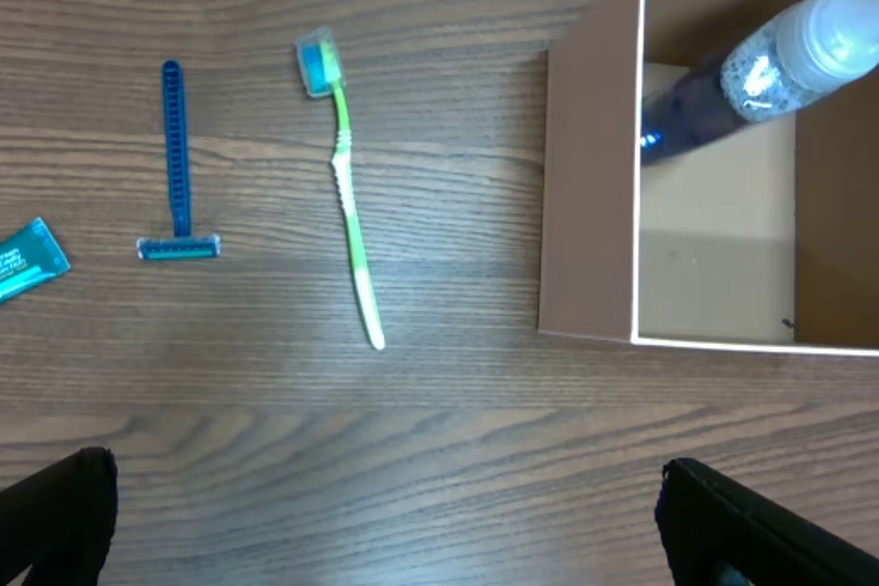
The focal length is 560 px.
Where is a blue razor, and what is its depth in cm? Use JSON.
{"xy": [181, 246], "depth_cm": 30.6}
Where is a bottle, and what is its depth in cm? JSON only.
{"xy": [820, 46], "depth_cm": 24.0}
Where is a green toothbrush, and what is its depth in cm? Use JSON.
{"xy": [318, 58], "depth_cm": 32.3}
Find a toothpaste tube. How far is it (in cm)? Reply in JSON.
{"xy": [23, 262], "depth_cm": 29.5}
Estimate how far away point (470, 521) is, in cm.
33.4
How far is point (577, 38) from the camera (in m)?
0.321
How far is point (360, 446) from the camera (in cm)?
32.7
